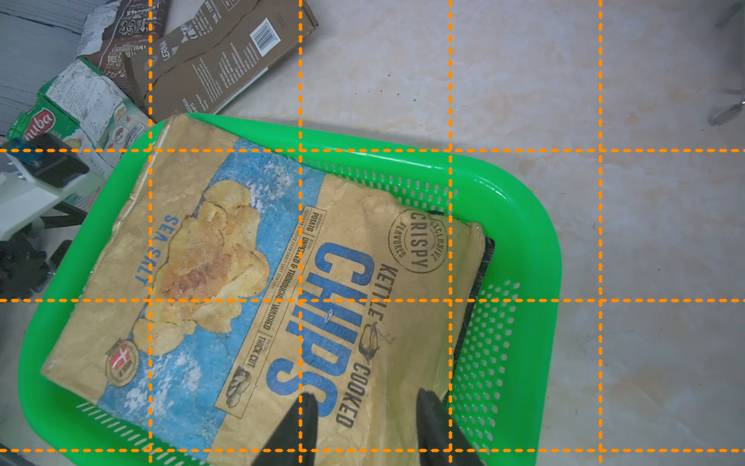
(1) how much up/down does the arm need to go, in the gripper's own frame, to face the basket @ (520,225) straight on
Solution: 2.4 centimeters up
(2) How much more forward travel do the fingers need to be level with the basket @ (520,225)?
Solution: 9.7 centimeters
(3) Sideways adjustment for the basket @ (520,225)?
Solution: 9.9 centimeters right
